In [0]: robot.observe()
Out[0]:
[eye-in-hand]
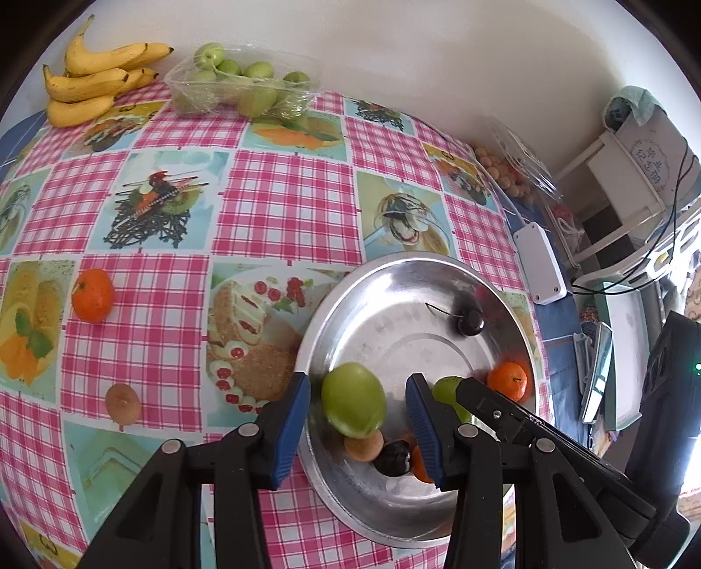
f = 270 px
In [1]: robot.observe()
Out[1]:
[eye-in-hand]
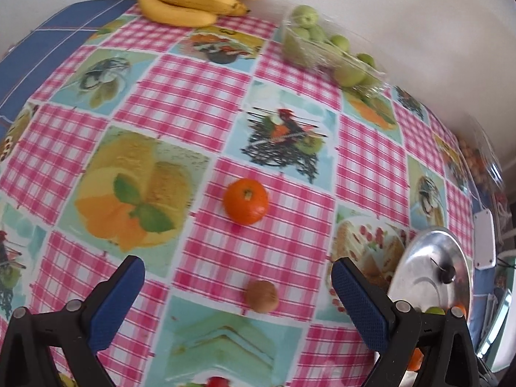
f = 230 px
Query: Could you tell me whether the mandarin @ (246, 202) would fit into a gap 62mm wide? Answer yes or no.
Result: yes
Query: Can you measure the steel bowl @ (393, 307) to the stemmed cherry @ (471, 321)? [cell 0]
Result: approximately 76mm
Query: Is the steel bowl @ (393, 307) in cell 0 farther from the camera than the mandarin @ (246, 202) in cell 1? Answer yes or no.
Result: yes
